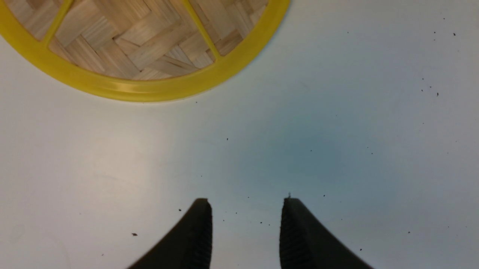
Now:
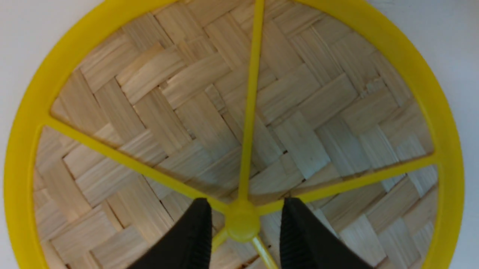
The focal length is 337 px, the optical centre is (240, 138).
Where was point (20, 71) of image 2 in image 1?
out of view
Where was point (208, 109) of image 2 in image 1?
out of view
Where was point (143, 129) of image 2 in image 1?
out of view
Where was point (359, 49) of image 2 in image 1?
out of view
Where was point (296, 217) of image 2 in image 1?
on the gripper
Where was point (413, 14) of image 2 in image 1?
out of view
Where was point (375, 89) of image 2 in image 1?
out of view
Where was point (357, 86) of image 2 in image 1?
out of view
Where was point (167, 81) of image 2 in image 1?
out of view
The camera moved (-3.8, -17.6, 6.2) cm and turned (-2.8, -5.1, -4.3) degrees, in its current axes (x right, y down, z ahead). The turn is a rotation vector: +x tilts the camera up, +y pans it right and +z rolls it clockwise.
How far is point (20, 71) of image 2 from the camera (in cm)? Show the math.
Match in image 1: out of view, so can't triangulate
Depth ~ 15.5 cm
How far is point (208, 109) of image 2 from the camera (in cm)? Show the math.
Match in image 1: out of view, so can't triangulate
Depth ~ 16.0 cm
